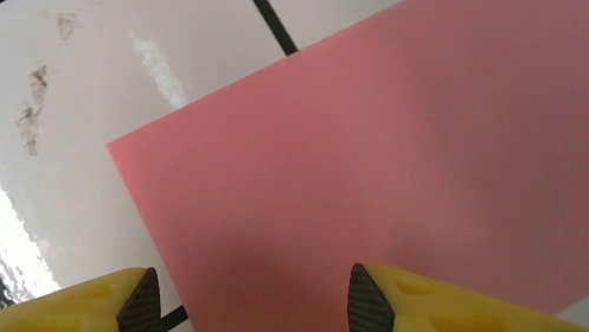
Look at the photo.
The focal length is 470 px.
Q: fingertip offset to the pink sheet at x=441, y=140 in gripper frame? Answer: Right: 0.05 meters, up: 0.01 meters and forward: 0.05 meters
